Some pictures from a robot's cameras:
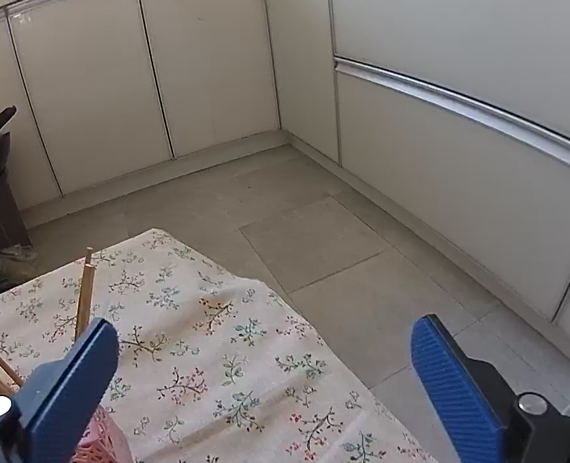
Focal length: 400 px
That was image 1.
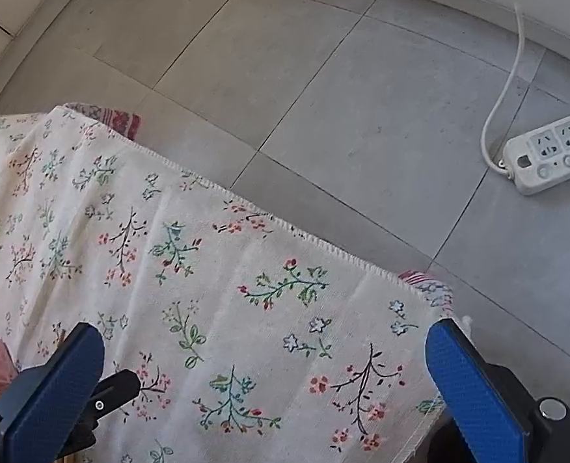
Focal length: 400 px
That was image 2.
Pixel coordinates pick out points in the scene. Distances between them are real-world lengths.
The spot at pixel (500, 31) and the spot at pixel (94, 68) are 86 cm apart.
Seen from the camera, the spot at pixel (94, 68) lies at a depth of 82 cm.
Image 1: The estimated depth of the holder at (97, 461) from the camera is 26 cm.
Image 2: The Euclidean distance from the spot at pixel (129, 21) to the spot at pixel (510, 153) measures 87 cm.
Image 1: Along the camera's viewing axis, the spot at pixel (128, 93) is 111 cm out.
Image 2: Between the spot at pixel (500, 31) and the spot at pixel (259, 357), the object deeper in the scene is the spot at pixel (500, 31).
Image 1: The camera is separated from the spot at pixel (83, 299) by 27 cm.
